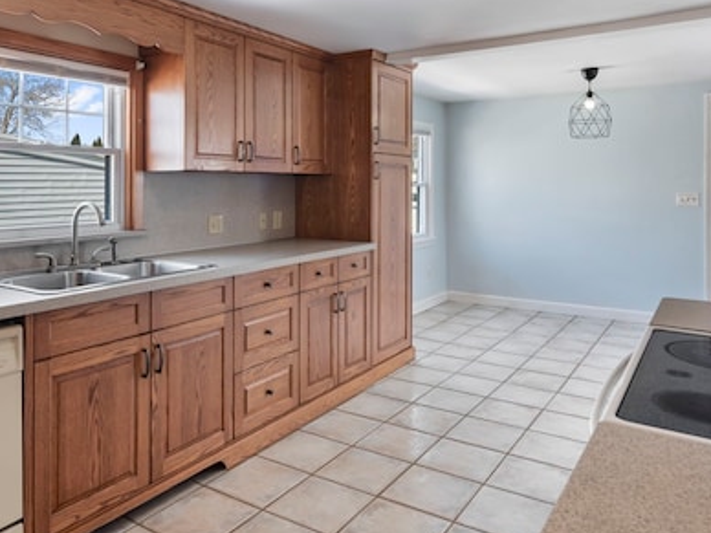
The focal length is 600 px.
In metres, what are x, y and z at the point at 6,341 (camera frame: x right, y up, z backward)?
(-1.09, -0.23, -1.85)

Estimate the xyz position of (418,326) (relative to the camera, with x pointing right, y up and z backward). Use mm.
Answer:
(581, -561, -5628)

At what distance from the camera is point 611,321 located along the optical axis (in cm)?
585

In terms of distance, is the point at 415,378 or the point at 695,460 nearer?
the point at 695,460

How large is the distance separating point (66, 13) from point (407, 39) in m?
1.96

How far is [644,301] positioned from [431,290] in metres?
2.04

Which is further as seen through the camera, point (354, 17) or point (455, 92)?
point (455, 92)

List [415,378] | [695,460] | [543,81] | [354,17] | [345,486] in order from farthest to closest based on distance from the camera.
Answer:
[543,81]
[415,378]
[354,17]
[345,486]
[695,460]

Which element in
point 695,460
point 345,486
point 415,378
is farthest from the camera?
point 415,378

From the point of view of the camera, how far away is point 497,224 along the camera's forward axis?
21.3 feet

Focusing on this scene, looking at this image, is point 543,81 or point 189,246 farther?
point 543,81

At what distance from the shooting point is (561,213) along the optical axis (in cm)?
612

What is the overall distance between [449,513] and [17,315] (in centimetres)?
175

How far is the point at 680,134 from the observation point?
5.49 m

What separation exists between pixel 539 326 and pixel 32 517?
460 cm

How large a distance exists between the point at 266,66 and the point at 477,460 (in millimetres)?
2400

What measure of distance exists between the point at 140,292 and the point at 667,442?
188cm

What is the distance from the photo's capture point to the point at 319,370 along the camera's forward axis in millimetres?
3489

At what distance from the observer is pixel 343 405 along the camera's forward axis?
3605 millimetres

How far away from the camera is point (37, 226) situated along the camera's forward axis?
8.66ft

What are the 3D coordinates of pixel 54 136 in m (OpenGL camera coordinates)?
(-1.38, 0.59, -2.71)

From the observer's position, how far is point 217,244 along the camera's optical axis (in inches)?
140

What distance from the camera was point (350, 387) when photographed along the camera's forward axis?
12.3 feet
